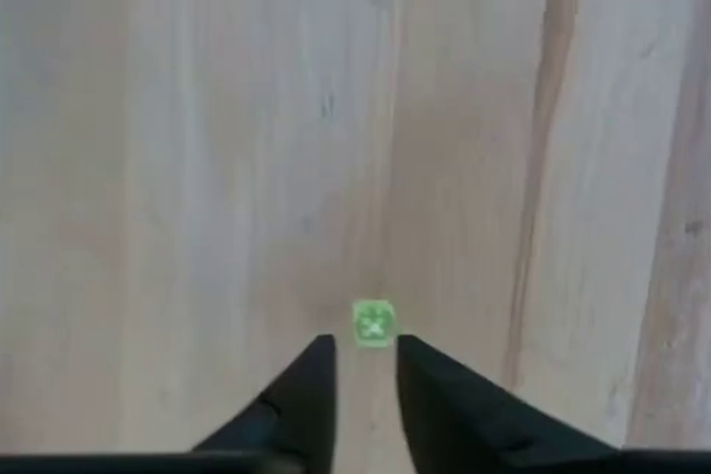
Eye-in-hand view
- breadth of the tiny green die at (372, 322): 0.6 inches
